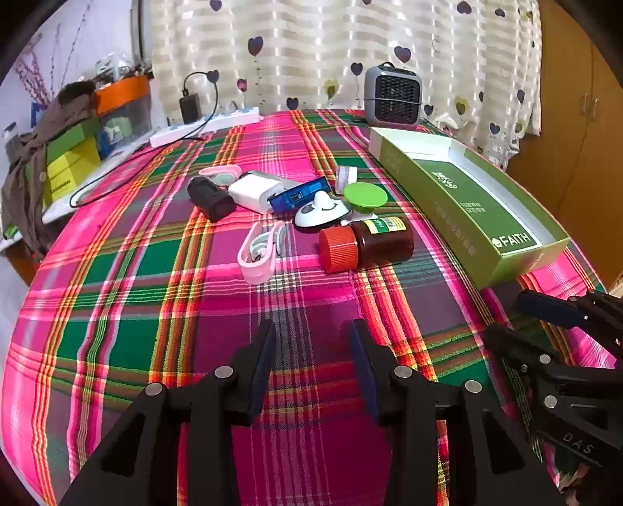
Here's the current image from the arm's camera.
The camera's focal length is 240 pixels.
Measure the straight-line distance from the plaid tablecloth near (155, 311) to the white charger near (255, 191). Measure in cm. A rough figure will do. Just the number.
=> 12
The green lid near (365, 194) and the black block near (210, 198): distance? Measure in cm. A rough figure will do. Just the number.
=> 13
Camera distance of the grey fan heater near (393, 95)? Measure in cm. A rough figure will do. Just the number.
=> 35
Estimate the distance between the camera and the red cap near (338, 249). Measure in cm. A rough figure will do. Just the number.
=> 13
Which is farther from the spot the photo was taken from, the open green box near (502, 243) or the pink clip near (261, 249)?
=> open green box
